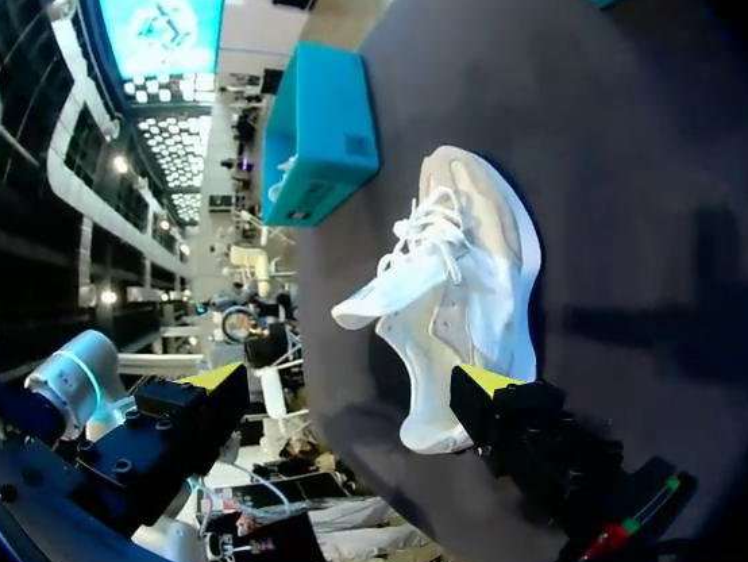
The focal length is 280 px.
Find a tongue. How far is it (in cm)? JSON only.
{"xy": [411, 277], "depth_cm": 18.6}
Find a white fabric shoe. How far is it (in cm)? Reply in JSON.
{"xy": [447, 296], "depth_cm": 18.7}
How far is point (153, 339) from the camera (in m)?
5.71
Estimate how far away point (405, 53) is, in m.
0.36
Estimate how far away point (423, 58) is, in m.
0.33
